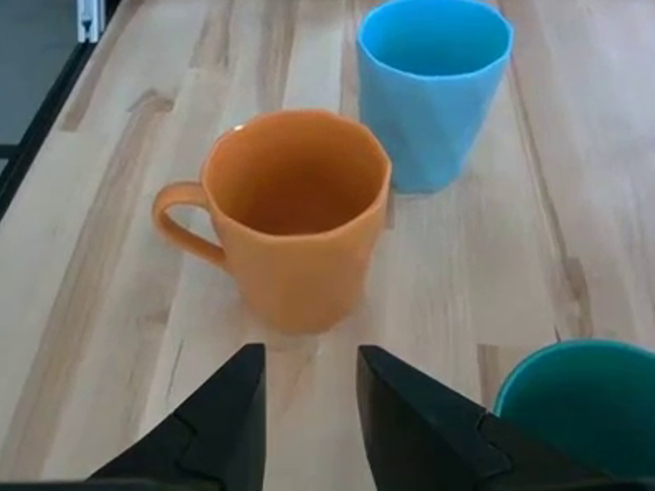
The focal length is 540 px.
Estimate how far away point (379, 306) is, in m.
0.312
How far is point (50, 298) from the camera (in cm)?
33.4
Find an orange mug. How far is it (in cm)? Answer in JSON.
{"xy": [293, 187], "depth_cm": 29.4}
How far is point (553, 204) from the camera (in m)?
0.346
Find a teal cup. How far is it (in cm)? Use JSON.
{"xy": [597, 395], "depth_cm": 19.4}
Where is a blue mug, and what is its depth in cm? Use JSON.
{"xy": [435, 38], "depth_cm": 33.6}
